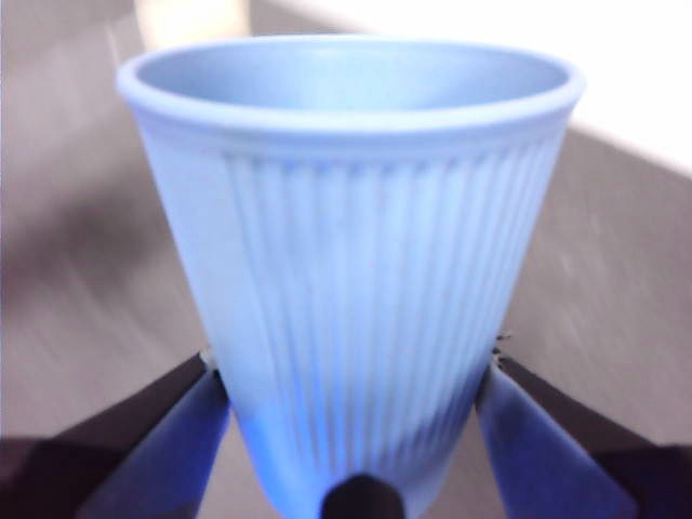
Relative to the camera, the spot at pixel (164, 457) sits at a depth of 8.9 cm.
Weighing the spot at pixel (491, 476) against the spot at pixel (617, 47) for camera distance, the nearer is the spot at pixel (491, 476).
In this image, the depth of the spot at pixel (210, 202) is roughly 6.4 cm.
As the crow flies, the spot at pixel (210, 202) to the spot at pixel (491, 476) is 36.9 cm.
